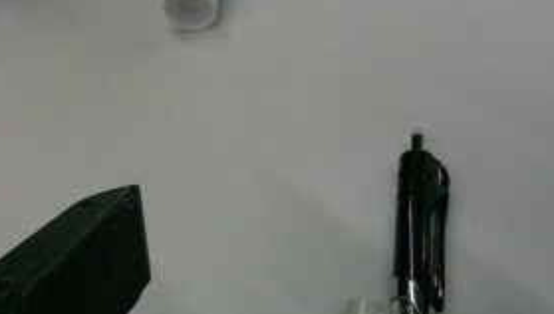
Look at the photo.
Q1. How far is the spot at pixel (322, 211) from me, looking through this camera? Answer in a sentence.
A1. From where the picture was taken, the spot at pixel (322, 211) is about 0.144 m away.

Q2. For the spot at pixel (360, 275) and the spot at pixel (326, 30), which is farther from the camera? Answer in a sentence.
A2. When the spot at pixel (360, 275) and the spot at pixel (326, 30) are compared by camera distance, the farther is the spot at pixel (326, 30).

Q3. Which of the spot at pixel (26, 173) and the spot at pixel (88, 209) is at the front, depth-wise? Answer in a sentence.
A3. For the spot at pixel (26, 173) versus the spot at pixel (88, 209), closer to the camera is the spot at pixel (88, 209).

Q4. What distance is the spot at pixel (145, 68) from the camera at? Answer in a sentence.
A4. The picture puts the spot at pixel (145, 68) at a depth of 0.214 m.

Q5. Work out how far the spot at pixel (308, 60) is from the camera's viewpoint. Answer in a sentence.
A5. The depth of the spot at pixel (308, 60) is 0.189 m.

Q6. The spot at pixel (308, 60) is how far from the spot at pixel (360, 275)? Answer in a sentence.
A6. The actual distance between the spot at pixel (360, 275) and the spot at pixel (308, 60) is close to 0.099 m.

